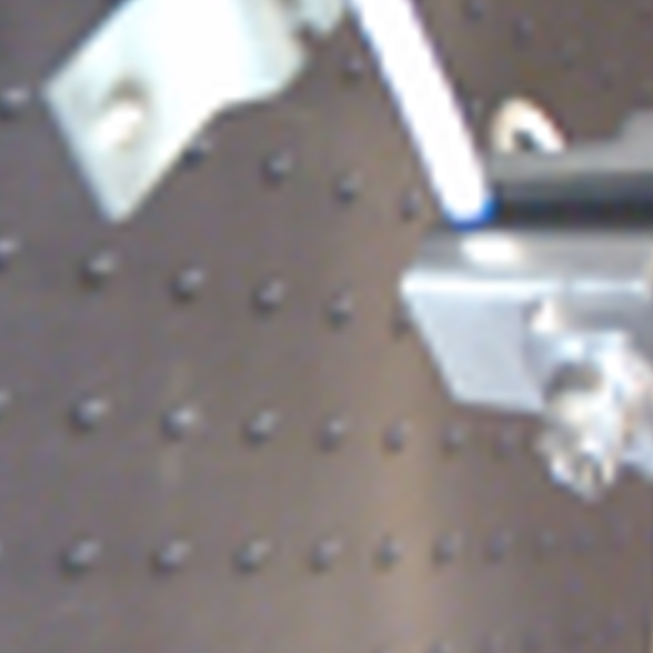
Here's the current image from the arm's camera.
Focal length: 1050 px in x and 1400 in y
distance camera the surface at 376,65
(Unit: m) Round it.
0.28 m
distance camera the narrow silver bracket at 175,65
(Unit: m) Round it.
0.24 m
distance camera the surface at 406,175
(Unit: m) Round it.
0.29 m
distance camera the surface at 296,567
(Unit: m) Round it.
0.27 m
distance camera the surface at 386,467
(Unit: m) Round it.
0.29 m
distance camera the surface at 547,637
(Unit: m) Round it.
0.34 m
